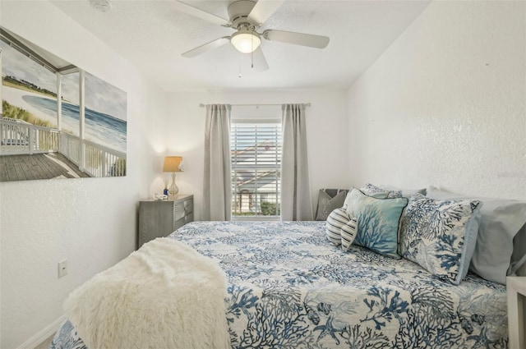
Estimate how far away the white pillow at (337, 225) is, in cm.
184.6
